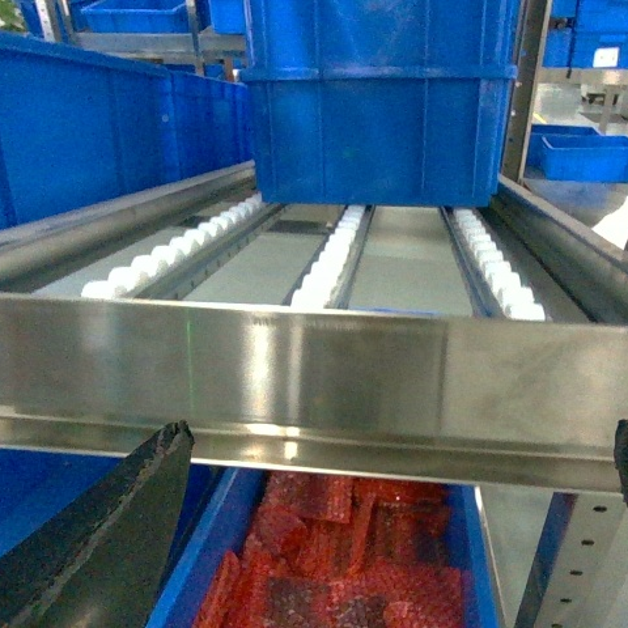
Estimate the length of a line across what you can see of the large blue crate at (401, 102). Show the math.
Physical span: about 32.4 cm
Edges: (253, 102), (508, 102)
Apparent span = 508 - 253 = 255 px
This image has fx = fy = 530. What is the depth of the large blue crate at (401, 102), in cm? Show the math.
Depth = focal length * physical span / apparent span = 530 * 32.4 / 255 = 67.3 cm
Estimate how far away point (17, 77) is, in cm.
45.3
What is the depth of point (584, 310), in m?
0.422
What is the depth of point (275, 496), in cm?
81.5
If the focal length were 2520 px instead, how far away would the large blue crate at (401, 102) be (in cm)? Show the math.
Depth = focal length * physical span / apparent span = 2520 * 32.4 / 255 = 320.2 cm
